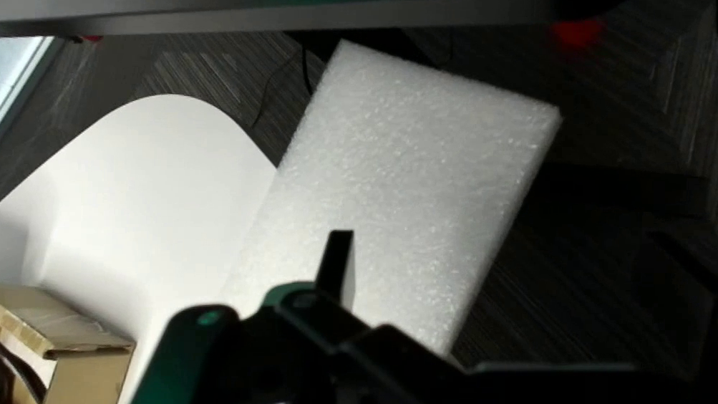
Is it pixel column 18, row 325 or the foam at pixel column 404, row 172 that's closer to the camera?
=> the foam at pixel column 404, row 172
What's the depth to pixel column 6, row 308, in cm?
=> approximately 31.0 cm
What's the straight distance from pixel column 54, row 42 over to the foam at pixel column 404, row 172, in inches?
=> approximately 100.3 in
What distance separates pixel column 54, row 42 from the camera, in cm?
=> approximately 230.3 cm
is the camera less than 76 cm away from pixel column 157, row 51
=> no
